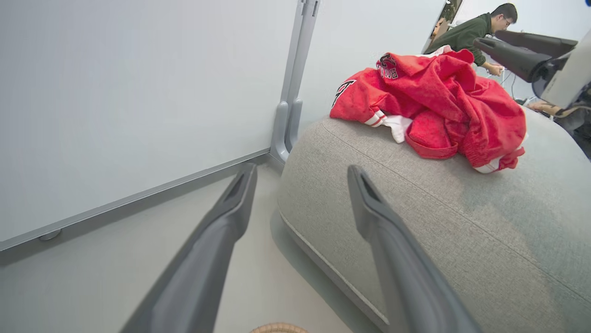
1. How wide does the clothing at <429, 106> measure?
156 mm.
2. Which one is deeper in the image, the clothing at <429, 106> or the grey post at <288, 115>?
The grey post.
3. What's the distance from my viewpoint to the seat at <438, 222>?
279 mm.
